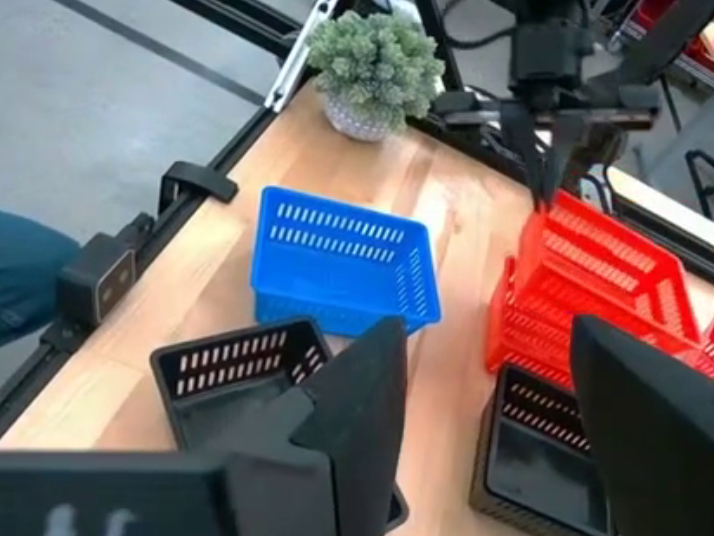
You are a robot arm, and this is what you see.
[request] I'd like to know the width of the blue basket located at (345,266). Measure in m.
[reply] Around 0.16 m, I'd say.
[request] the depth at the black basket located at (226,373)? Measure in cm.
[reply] Roughly 39 cm from the viewpoint.
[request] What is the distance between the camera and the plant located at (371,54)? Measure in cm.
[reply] The plant located at (371,54) sits about 58 cm away.
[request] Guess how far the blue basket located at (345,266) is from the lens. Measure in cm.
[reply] 53 cm, roughly.
